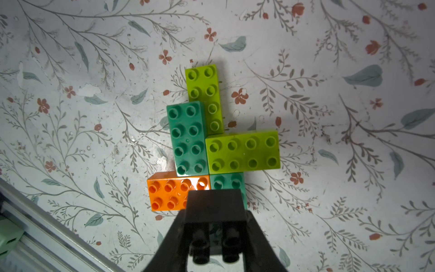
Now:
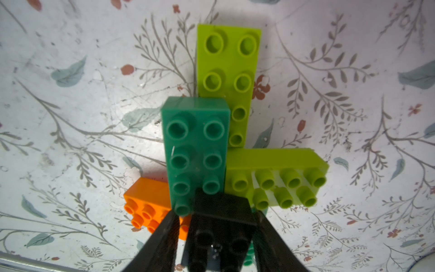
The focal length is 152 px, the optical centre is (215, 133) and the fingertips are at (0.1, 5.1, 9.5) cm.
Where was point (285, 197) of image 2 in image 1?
[250, 157]
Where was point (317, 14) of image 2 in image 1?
[268, 51]
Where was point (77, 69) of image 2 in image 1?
[142, 94]
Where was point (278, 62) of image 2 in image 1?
[250, 80]
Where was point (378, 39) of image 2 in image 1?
[315, 58]
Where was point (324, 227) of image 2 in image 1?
[341, 240]
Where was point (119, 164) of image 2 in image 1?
[154, 154]
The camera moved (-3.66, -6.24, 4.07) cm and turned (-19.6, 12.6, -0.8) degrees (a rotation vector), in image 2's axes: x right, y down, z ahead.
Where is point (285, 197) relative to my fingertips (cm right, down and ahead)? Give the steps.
Same point in image 1: (250, 157)
Lens distortion: small
Without the rotation = (250, 157) rotated by (19.6, -12.6, 0.8) degrees = (216, 105)
Parallax in y = 105 − 197 = -92 px
Pixels from centre = 105 − 133 = -28 px
Depth = (focal length × move down − pixels from centre × move ahead) ÷ parallax = (152 × (-6.24) − (-28) × 4.07) ÷ (-92) = (-948.48 − (-113.96)) ÷ (-92) = -834.52 ÷ (-92) = 9.1 cm
Right of the camera ≈ 4.2 cm
Down from the camera ≈ 3.6 cm
Offset = (right, down, depth) − fingertips = (4.2, 3.6, 9.1) − (0.1, 5.1, 9.5) = (4.1, -1.5, -0.4) cm
Between the fingers? maybe
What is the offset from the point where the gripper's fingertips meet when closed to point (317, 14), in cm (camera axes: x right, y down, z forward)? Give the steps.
Same point in image 1: (268, 51)
Lens distortion: small
Without the rotation = (268, 51) rotated by (19.6, -12.6, 0.8) degrees = (244, -26)
Parallax in x = 244 − 317 = -73 px
Pixels from centre = 244 − 215 = 29 px
Depth = (focal length × move right − pixels from centre × move ahead) ÷ parallax = (152 × (-3.66) − 29 × 4.07) ÷ (-73) = (-556.32 − 118.03) ÷ (-73) = -674.35 ÷ (-73) = 9.2 cm
Right of the camera ≈ 6.2 cm
Down from the camera ≈ -6.7 cm
Offset = (right, down, depth) − fingertips = (6.2, -6.7, 9.2) − (0.1, 5.1, 9.5) = (6.1, -11.8, -0.3) cm
Between the fingers? no
